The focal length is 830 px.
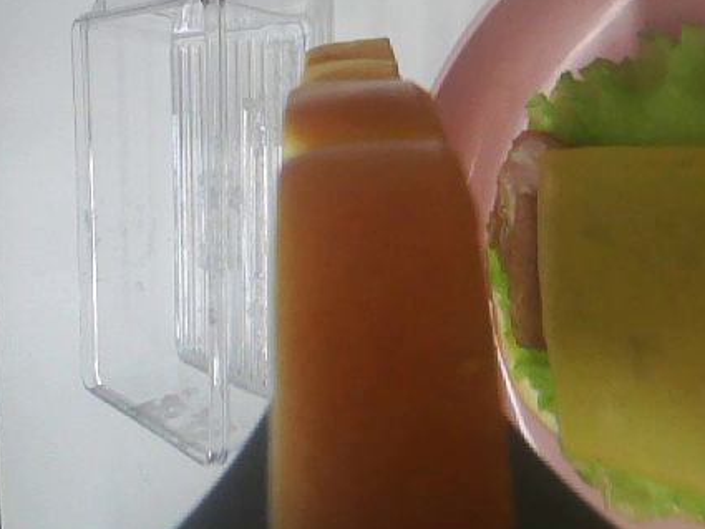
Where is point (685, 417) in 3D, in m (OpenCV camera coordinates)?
(0.076, 0.035, 0.191)

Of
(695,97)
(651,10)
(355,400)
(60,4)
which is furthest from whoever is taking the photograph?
(60,4)

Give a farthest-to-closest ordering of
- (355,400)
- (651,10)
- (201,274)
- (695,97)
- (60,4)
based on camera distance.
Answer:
(60,4)
(201,274)
(651,10)
(695,97)
(355,400)

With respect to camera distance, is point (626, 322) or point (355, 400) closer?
point (355, 400)

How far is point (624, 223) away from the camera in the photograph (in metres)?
0.195

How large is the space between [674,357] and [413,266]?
0.140 meters

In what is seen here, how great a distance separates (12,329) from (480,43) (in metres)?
0.542

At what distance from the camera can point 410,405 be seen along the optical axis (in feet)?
0.218

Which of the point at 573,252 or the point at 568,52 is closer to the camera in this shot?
the point at 573,252

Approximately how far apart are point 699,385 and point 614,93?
0.237 ft

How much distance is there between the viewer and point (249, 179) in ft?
1.243

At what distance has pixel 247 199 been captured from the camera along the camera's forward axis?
382 millimetres

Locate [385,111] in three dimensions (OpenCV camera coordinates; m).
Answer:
(0.003, -0.015, 0.082)

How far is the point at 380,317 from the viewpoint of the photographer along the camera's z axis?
0.068 meters

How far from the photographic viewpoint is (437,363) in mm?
67

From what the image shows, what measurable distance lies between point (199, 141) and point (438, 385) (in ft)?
1.195

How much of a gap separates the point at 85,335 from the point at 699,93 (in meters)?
0.327

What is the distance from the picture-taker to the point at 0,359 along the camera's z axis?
69.8 centimetres

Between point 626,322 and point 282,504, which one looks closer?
point 282,504

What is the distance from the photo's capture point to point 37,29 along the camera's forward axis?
1.864 feet

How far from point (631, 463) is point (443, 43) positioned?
15.2cm

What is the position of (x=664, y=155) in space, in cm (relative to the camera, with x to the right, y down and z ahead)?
(7.1, -2.5, 18.8)

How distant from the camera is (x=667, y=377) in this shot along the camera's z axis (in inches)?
7.56
